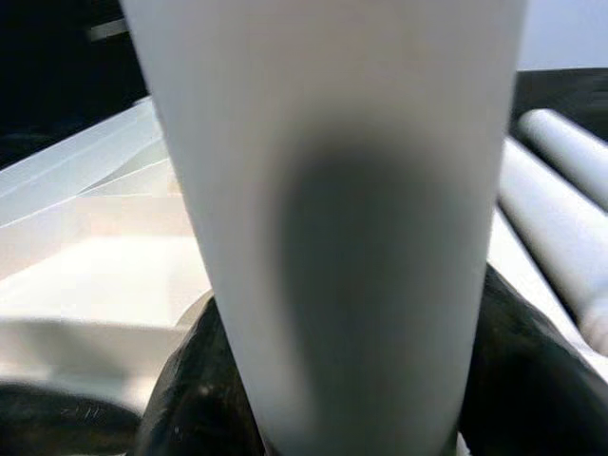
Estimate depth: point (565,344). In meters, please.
Approximately 0.060 m.
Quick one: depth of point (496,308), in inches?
The camera is 2.5 in from point (496,308).
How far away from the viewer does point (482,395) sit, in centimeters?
The camera is 6.0 cm from point (482,395).
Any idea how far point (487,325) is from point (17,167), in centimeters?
38.9 cm
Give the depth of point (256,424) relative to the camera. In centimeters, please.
That's 6.2 cm.
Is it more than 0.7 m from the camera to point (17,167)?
no
